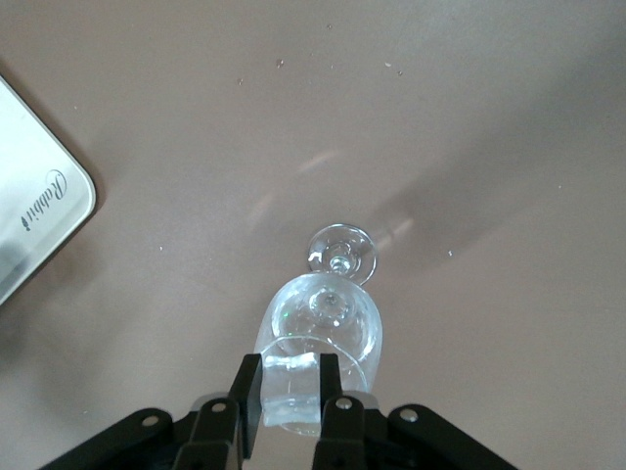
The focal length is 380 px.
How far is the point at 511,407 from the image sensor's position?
0.400 m

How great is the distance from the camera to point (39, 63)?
1.239 ft

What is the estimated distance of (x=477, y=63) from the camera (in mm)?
313

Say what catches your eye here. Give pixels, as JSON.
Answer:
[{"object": "clear wine glass", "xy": [328, 313]}]

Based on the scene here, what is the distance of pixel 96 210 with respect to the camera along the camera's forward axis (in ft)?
1.367

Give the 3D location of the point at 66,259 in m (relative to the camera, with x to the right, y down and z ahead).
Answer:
(-0.294, 0.028, 0.443)

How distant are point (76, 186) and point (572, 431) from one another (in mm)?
592

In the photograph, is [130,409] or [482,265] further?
[130,409]

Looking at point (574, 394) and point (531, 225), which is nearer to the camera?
point (531, 225)

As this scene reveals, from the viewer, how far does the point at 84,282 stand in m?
0.448

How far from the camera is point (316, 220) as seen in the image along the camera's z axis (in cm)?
37.6

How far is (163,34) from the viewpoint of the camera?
0.349 m

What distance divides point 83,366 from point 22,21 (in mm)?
398

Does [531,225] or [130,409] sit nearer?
[531,225]

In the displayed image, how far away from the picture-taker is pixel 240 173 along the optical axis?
37.6 cm

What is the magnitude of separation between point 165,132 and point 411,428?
0.361 m

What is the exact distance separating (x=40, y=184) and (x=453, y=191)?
17.25 inches

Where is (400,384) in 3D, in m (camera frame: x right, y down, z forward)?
(0.094, 0.162, 0.414)
